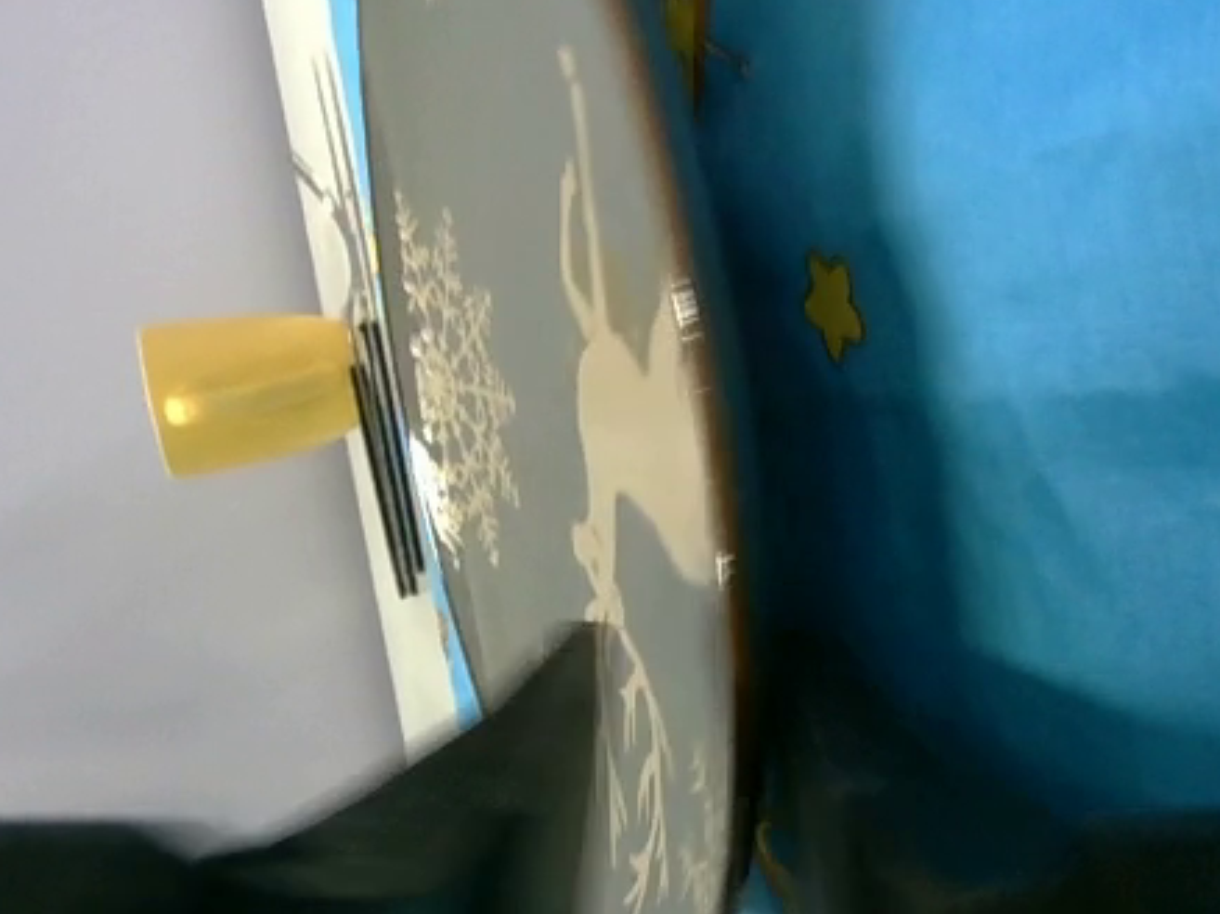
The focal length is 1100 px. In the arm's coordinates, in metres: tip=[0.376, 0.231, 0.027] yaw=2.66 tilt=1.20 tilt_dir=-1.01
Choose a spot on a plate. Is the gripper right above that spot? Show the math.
Plate: pixel (530, 385)
Spot straight below the gripper: (711, 639)
Gap right in the picture ~ -0.095 m
Gap up in the picture ~ 0.013 m
Picture right, in the arm's axes = (cos(yaw), sin(yaw)) = (cos(2.66), sin(2.66)) = (-0.886, 0.463)
Picture up, in the arm's axes = (-sin(yaw), cos(yaw)) = (-0.463, -0.886)
Move = gap right * picture right + gap up * picture up = -0.095 * (-0.886, 0.463) + 0.013 * (-0.463, -0.886) = (0.078, -0.056) m
Goal = tip + move = (0.376, 0.231) + (0.078, -0.056) = (0.454, 0.175) m
Length of the move = sqrt(0.078**2 + (-0.056)**2) = 0.096 m
Lined up (within 0.02 m)? 0.096 >= 0.02, so no
